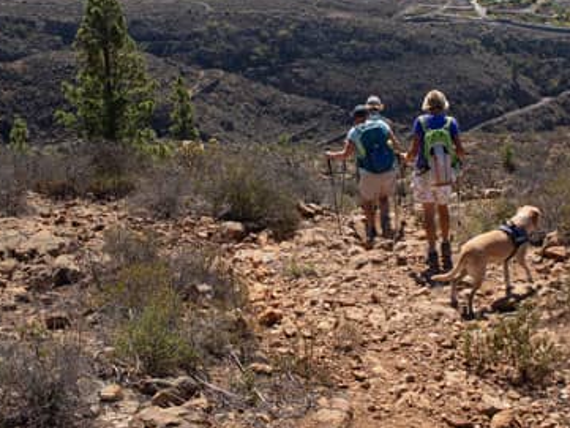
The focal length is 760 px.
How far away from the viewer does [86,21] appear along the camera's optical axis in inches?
791

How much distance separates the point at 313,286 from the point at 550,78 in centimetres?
6177

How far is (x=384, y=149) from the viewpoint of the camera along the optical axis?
27.6 ft

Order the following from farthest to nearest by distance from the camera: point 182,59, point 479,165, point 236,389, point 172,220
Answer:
point 182,59
point 479,165
point 172,220
point 236,389

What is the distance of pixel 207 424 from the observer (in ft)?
14.7

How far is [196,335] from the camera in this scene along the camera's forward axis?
5341 mm

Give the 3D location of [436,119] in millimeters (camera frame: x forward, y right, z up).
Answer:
(7892, 1606, 1012)

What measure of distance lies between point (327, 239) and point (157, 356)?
13.4ft

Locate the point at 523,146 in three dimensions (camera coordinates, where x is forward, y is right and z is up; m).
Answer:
(29.94, 9.57, 2.77)

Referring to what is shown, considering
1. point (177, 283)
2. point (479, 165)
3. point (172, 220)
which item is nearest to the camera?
point (177, 283)

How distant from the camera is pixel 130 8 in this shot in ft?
241

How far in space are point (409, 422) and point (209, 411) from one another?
1.24 meters

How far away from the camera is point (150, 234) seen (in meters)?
7.70

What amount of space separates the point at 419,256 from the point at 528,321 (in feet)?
7.37

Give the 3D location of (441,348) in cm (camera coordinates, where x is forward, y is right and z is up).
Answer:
(591, 120, -100)

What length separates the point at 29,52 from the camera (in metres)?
61.7

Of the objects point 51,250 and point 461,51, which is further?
point 461,51

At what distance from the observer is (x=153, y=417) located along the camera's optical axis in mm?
4401

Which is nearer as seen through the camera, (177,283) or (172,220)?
(177,283)

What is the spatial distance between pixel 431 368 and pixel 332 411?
1033 millimetres

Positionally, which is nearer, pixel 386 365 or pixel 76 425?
pixel 76 425

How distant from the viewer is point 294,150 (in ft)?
52.2

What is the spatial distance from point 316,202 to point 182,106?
26.5 metres
